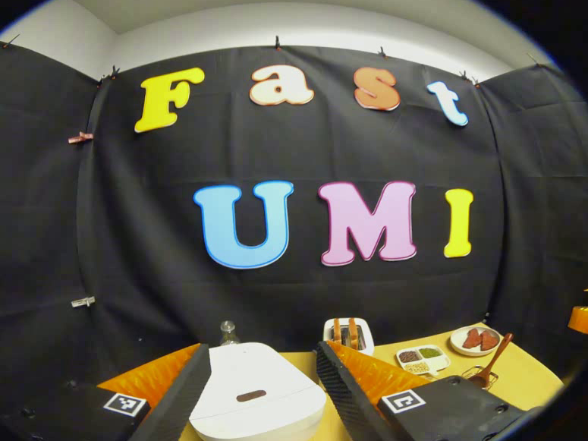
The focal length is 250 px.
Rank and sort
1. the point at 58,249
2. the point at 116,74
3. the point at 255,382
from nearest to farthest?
the point at 255,382
the point at 58,249
the point at 116,74

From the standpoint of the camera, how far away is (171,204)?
29.96 inches

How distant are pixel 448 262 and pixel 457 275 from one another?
89 mm

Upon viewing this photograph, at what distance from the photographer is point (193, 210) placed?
0.765 meters

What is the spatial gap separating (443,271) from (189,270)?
0.917m

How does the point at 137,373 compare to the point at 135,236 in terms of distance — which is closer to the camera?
the point at 137,373

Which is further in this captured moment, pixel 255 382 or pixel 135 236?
pixel 135 236

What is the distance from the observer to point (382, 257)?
774 millimetres

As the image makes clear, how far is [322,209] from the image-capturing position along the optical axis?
0.773 meters

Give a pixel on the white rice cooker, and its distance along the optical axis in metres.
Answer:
(256, 406), 0.269 metres

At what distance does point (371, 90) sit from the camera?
2.471 feet

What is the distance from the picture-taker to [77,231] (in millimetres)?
644

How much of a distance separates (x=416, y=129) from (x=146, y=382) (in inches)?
37.95

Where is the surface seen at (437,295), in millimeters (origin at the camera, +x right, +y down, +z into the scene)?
(554, 301, 760)

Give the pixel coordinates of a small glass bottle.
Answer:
(227, 332)

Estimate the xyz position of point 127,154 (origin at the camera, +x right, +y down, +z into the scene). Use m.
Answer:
(-0.618, -0.304, 0.737)

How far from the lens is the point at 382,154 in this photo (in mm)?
749

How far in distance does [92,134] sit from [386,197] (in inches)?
47.10

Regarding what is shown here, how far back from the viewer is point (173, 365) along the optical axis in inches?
3.71
